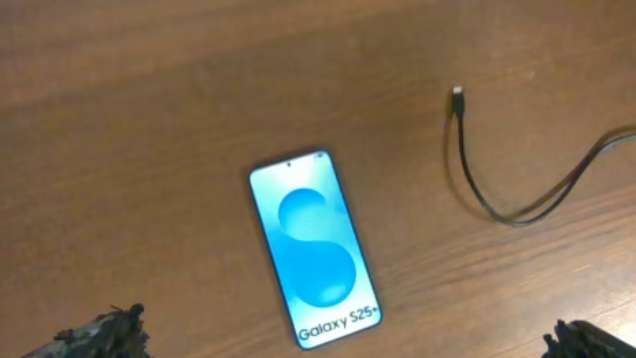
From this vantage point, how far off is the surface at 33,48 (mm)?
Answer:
410 mm.
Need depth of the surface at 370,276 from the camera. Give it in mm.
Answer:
387 mm.
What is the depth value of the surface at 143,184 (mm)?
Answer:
393 mm.
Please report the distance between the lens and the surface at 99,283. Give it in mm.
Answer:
376 mm.
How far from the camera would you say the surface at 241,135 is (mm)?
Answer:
406 mm.
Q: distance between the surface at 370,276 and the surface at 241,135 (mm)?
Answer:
170 mm.
